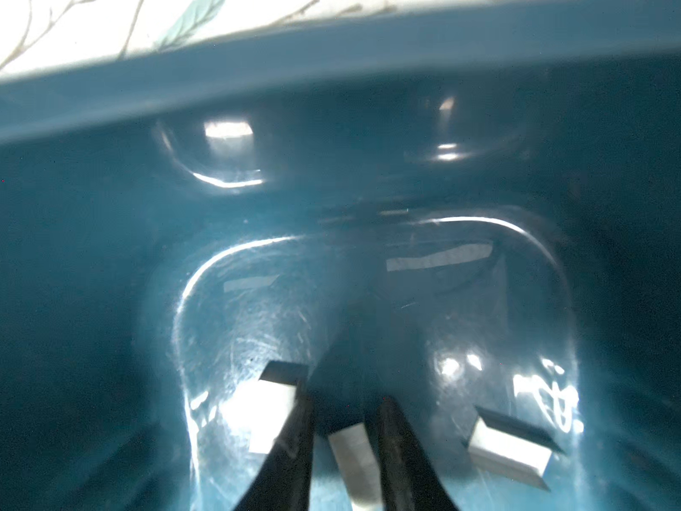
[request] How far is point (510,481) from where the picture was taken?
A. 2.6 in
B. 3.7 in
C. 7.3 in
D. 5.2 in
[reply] B
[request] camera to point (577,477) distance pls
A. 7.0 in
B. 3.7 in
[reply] B
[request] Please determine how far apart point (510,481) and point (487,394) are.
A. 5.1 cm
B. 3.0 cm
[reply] B
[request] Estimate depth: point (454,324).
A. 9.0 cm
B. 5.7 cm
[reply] A
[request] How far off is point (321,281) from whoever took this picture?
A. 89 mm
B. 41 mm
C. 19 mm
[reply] A
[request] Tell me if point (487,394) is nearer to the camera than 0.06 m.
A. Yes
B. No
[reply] B
